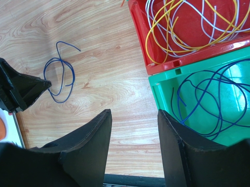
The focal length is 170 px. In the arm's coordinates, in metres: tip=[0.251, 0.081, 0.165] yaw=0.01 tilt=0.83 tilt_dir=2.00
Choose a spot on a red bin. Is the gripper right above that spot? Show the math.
Red bin: at (212, 50)
Where the gripper would land: (164, 94)
Offset right in the image ≈ 0.062 m
Offset up in the image ≈ 0.058 m
Image right, in the arm's axes = (cos(yaw), sin(yaw)) = (cos(0.01), sin(0.01)) = (1.000, 0.010)
Image up, in the arm's axes = (-sin(yaw), cos(yaw)) = (-0.010, 1.000)
Move = offset right × image right + offset up × image up = 0.062 × (1.000, 0.010) + 0.058 × (-0.010, 1.000) = (0.061, 0.059) m
Goal = tip + move = (0.251, 0.081) + (0.061, 0.059) = (0.312, 0.140) m
Length of the move = √(0.061² + 0.059²) = 0.085 m
Lined up (within 0.02 m)? 0.085 ≥ 0.02, so no
